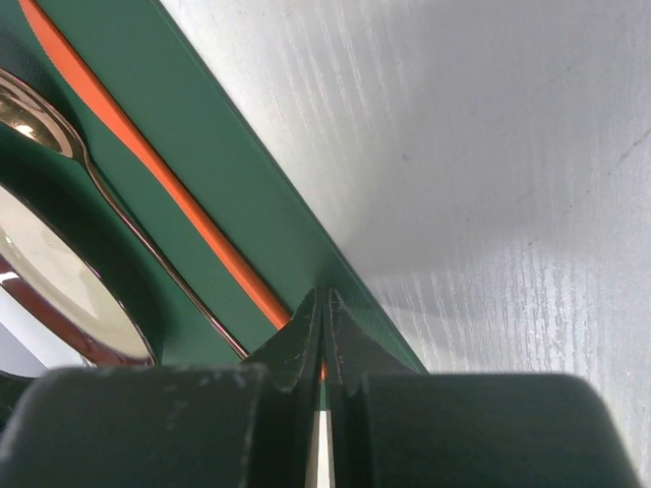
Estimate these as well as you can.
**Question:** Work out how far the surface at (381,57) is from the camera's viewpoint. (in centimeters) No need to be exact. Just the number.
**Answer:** 9

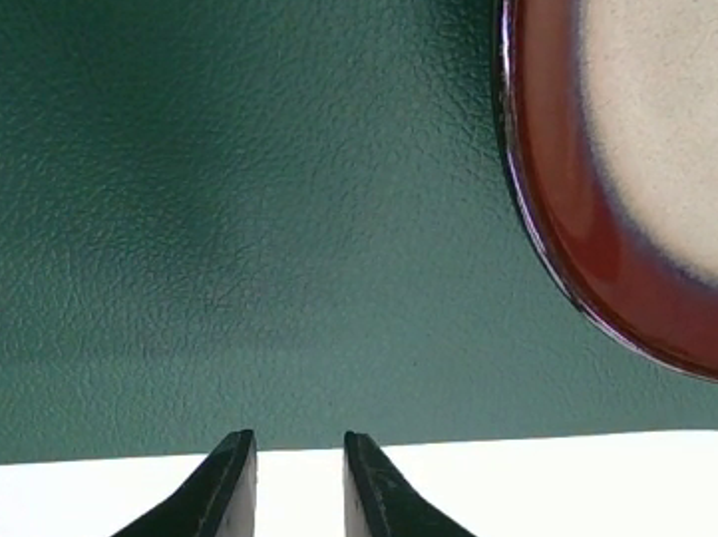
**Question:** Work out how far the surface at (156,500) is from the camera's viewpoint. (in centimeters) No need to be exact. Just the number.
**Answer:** 20

